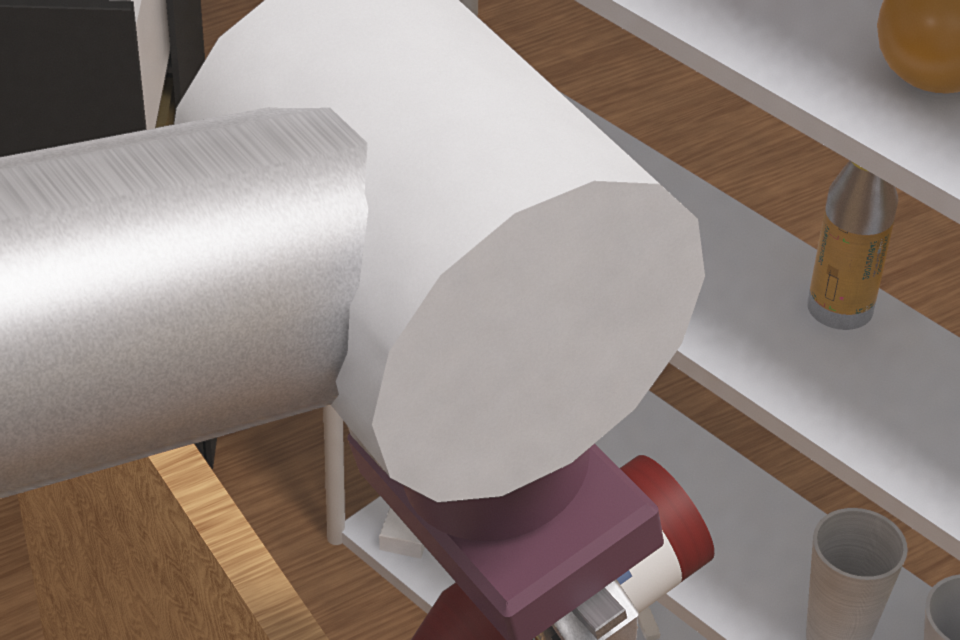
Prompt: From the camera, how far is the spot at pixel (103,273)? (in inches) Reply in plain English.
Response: The spot at pixel (103,273) sits 18.5 inches from the camera.

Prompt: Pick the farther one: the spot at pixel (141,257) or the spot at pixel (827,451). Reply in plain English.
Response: Between the spot at pixel (141,257) and the spot at pixel (827,451), the greater distance from the camera belongs to the spot at pixel (827,451).

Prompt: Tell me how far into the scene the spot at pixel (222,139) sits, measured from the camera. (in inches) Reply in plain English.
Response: Relative to the camera, the spot at pixel (222,139) sits at a depth of 20.0 inches.

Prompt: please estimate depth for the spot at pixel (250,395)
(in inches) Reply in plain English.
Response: The depth of the spot at pixel (250,395) is 19.8 inches.

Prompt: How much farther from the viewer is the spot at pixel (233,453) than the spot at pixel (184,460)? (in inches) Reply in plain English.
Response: Along the optical axis, the spot at pixel (233,453) is offset behind the spot at pixel (184,460) by 47.7 inches.

